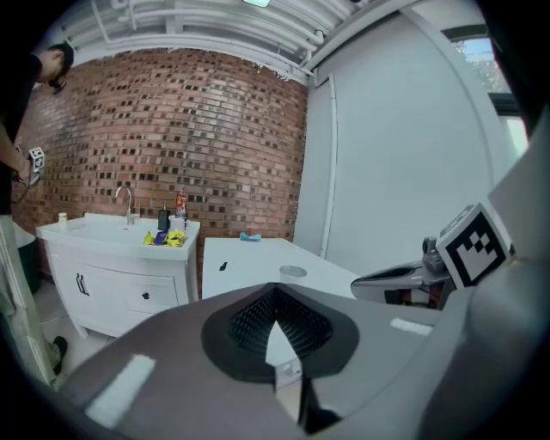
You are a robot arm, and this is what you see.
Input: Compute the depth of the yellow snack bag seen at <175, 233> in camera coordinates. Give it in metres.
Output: ~0.551 m
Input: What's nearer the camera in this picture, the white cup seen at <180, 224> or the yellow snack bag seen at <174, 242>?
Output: The yellow snack bag
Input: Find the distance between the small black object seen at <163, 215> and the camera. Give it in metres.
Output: ~0.683 m
